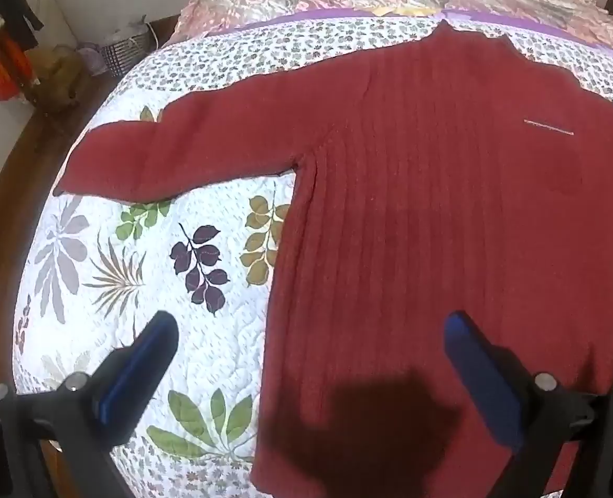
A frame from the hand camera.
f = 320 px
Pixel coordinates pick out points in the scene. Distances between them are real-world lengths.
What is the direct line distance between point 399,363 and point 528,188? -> 24.6 cm
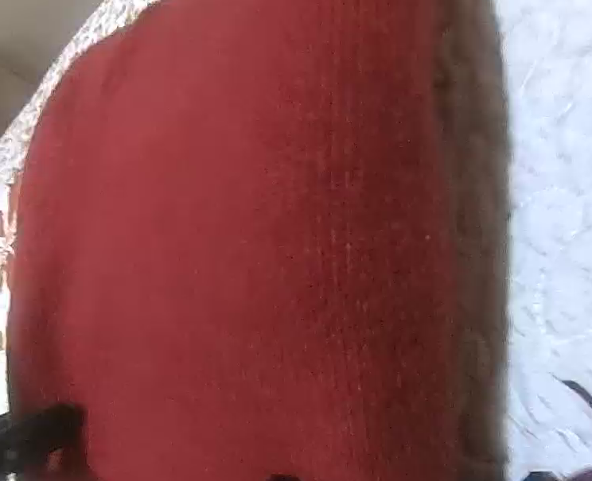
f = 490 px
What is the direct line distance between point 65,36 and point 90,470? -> 259.2 cm
